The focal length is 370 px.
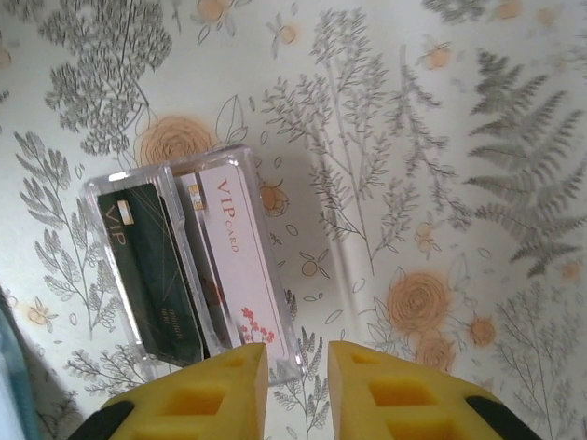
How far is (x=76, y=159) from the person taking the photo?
184 mm

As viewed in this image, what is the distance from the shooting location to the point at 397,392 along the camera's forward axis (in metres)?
0.072

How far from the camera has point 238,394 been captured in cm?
6.6

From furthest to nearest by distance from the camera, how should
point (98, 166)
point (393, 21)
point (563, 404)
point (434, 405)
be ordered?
point (563, 404), point (393, 21), point (98, 166), point (434, 405)

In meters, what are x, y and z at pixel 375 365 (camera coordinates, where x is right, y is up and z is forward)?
(0.017, -0.030, 0.075)

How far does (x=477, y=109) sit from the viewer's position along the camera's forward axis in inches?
8.97

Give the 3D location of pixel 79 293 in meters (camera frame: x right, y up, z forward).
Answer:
(-0.114, -0.039, 0.192)

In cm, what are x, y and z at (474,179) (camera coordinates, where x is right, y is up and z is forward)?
(11.7, 2.6, 23.4)

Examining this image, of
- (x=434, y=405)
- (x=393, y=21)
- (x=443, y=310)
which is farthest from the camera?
(x=443, y=310)

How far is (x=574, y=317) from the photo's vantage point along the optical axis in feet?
0.869

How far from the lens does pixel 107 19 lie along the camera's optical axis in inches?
7.07

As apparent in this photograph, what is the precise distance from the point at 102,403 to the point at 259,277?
0.131m

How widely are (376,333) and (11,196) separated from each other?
21.8cm

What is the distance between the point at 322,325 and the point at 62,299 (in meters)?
0.146

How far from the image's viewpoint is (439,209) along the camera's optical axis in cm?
23.1

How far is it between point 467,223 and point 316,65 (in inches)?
5.44

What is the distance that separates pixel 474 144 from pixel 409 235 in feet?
0.237

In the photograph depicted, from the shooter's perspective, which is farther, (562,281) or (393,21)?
(562,281)

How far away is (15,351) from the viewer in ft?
0.602

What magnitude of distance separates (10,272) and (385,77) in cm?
22.9

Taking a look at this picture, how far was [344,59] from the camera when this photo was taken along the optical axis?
20.7cm

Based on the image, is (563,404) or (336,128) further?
(563,404)

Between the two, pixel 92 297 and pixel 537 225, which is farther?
pixel 537 225
